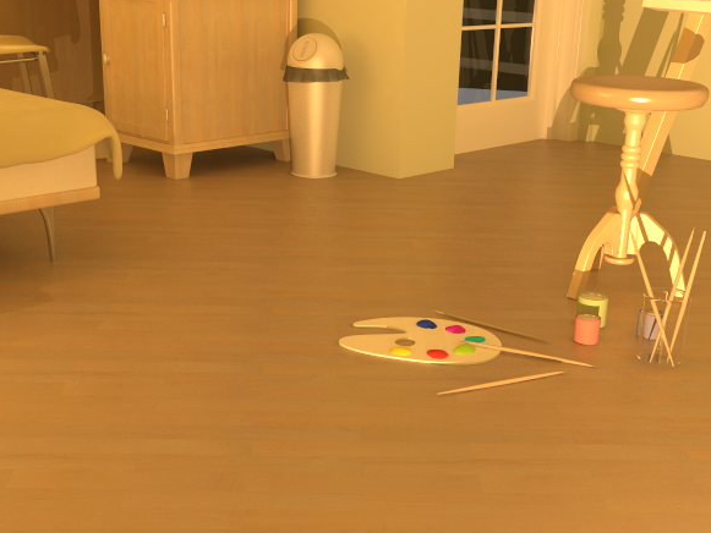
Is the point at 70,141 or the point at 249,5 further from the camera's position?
the point at 249,5

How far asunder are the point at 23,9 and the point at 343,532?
3.94 meters

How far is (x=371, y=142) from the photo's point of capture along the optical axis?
435 centimetres

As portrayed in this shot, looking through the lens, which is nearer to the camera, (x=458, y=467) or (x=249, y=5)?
(x=458, y=467)

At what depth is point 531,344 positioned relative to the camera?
8.27ft

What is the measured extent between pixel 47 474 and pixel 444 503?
0.68m

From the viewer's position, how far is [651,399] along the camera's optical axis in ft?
7.29

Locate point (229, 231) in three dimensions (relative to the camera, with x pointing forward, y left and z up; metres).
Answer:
(3.43, 0.40, 0.11)

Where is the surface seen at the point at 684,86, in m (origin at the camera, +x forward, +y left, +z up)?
(2.84, -0.85, 0.46)

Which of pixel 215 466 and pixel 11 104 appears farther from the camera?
pixel 11 104

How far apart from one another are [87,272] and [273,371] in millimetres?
884

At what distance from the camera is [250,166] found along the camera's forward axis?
14.5 feet

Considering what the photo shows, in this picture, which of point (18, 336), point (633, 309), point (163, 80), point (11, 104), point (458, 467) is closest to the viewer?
point (458, 467)

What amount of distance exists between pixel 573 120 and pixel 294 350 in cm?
314

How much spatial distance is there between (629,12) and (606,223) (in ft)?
8.04

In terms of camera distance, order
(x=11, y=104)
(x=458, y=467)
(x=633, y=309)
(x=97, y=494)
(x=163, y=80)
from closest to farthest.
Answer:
(x=97, y=494)
(x=458, y=467)
(x=633, y=309)
(x=11, y=104)
(x=163, y=80)

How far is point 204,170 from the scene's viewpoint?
4.32 metres

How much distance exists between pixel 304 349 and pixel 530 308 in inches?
25.8

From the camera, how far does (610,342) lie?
100 inches

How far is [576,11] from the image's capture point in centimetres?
508

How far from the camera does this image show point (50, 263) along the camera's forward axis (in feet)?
9.97

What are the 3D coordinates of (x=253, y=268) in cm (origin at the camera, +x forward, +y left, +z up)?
(305, 28, -1)

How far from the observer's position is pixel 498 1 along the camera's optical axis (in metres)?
4.83
